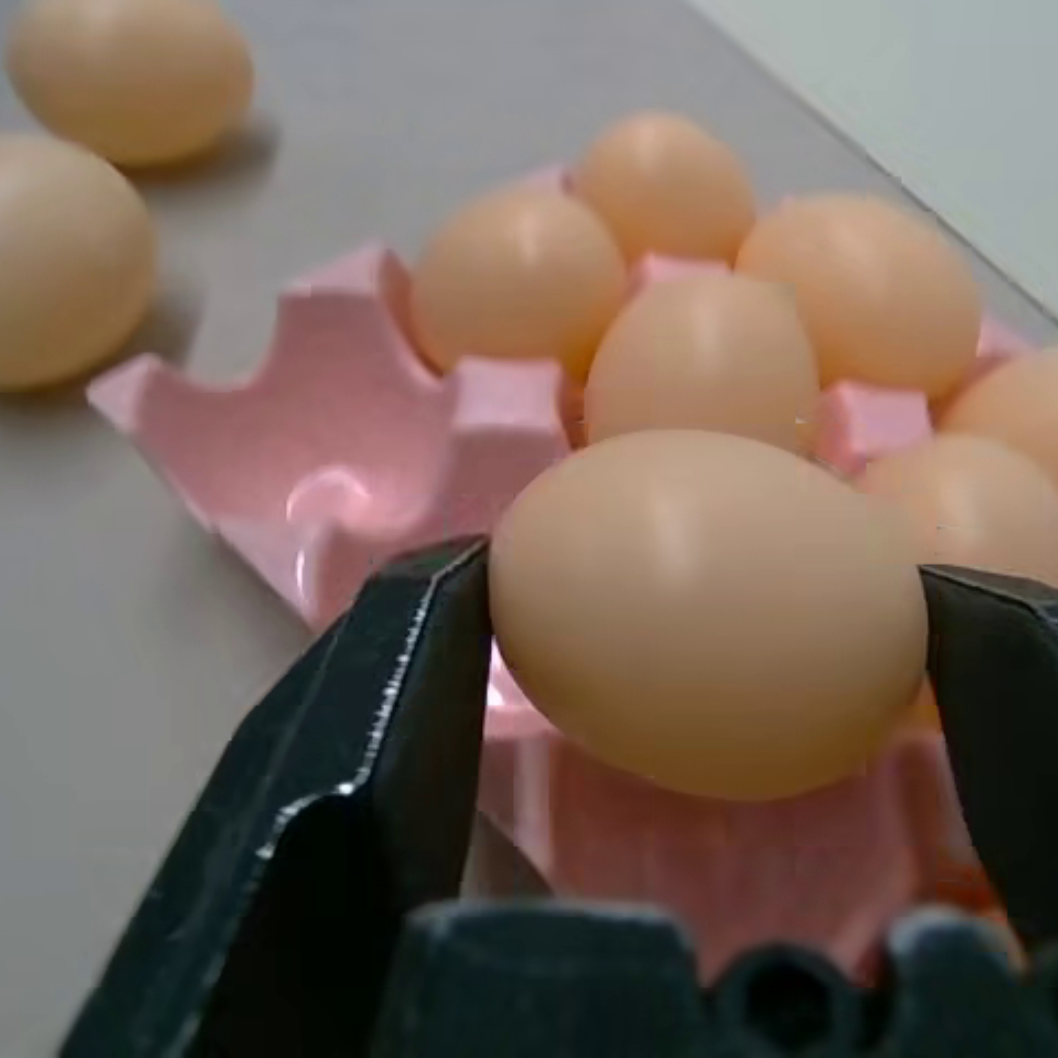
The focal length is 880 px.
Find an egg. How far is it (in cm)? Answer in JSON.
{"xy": [710, 618], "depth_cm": 8.4}
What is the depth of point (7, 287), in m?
0.146
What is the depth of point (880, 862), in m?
0.104
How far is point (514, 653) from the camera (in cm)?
9.4
